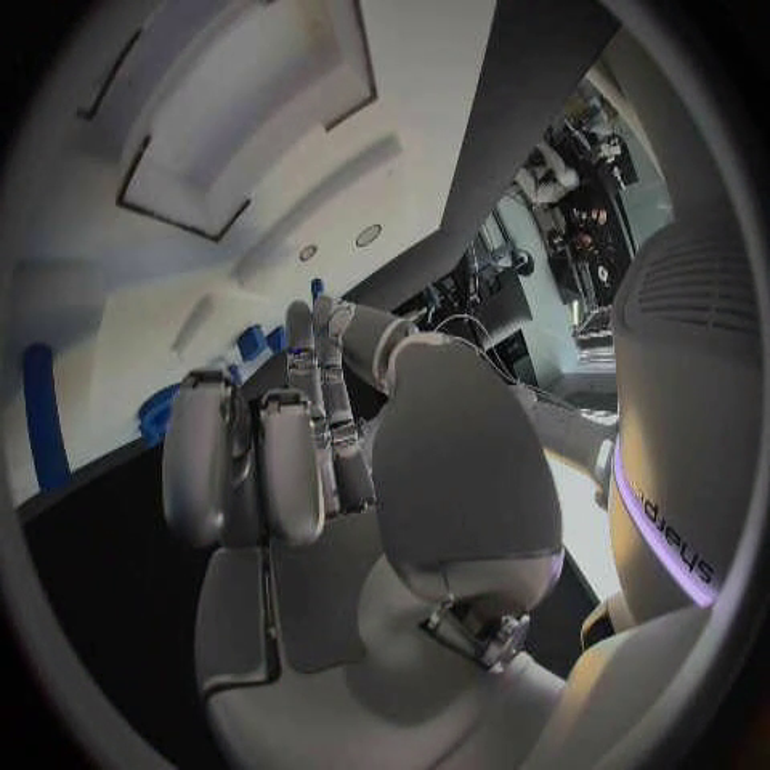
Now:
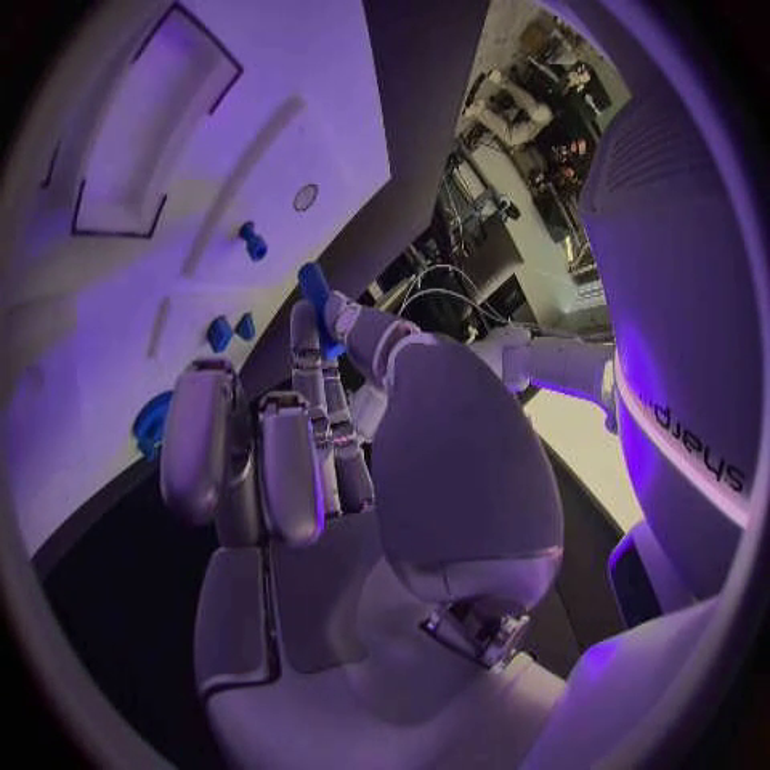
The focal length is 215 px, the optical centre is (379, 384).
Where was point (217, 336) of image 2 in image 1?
[251, 342]
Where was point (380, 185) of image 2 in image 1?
[427, 233]
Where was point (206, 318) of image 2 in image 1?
[242, 324]
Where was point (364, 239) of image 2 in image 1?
[398, 276]
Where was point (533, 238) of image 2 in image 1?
[543, 296]
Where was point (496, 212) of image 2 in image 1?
[513, 266]
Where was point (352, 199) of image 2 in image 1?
[402, 242]
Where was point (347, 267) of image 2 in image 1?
[375, 297]
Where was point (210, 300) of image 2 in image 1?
[251, 309]
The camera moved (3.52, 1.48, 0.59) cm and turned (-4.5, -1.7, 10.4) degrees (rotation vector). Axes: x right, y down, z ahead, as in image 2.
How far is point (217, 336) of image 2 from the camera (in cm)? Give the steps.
Same point in image 1: (251, 342)
Lens distortion: too large to triangulate
Depth by eye: about 15.1 cm
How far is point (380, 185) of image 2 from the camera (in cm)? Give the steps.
Same point in image 1: (427, 233)
Lens distortion: too large to triangulate
Depth by eye: about 20.9 cm
